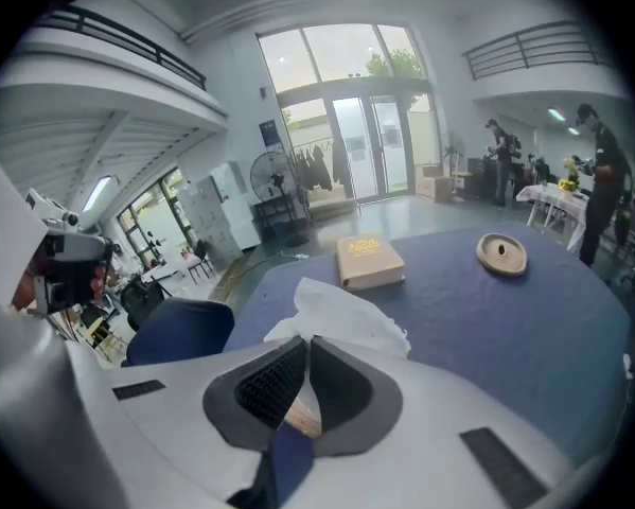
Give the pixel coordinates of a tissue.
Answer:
(335, 305)

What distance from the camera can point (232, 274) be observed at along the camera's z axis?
2514 millimetres

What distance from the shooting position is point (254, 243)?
301.4cm

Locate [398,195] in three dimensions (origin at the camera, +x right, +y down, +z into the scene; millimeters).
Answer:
(2009, -1458, 3622)

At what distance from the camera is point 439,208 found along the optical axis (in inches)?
104.58

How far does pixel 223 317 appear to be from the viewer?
1.901 feet

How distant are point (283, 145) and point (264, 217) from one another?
1.480m

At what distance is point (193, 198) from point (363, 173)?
3613 mm

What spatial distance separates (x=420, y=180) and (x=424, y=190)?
0.817 ft

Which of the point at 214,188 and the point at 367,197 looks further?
the point at 367,197

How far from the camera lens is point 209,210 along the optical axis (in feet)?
8.695

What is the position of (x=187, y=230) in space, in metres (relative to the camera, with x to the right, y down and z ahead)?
(-3.350, -0.627, 3.361)

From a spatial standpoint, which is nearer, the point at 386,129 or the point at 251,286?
the point at 251,286

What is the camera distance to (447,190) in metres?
2.754

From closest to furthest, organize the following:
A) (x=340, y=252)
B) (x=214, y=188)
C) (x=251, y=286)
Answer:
1. (x=340, y=252)
2. (x=251, y=286)
3. (x=214, y=188)

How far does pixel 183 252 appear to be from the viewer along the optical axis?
3.338 m

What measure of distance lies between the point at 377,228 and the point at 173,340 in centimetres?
273.7

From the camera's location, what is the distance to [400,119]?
8.986 feet
